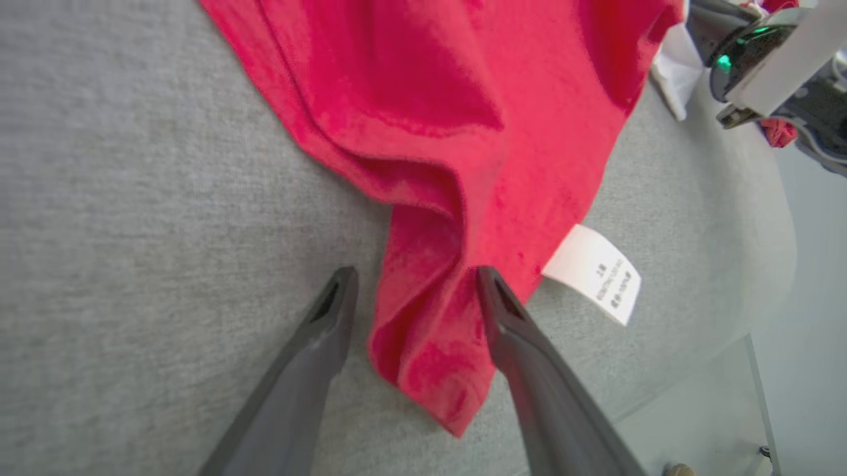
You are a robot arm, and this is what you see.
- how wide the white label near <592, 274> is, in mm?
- 32 mm
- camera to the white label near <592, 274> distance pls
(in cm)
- 10.8 cm
